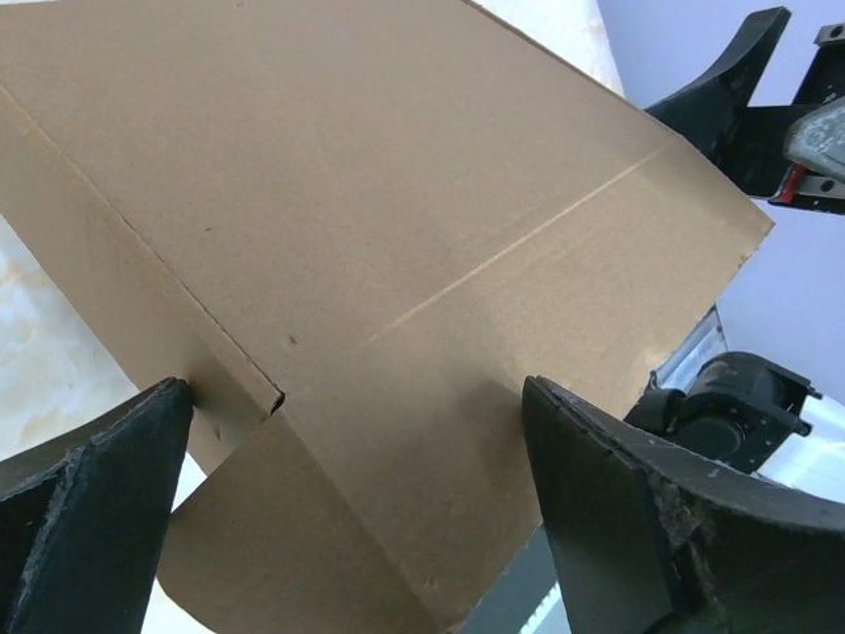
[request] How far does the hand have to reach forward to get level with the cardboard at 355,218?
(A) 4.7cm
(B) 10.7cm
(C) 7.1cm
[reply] A
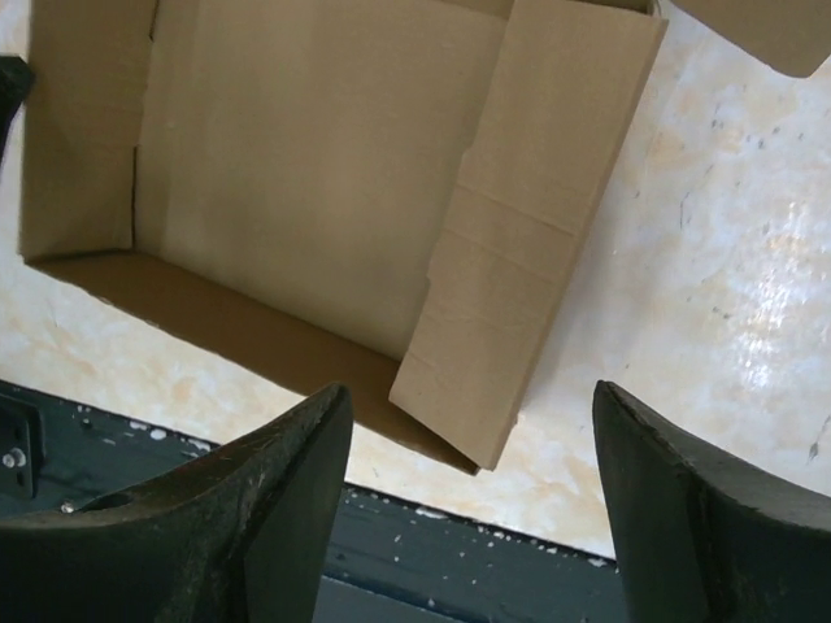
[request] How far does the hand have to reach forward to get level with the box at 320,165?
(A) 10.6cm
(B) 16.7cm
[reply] B
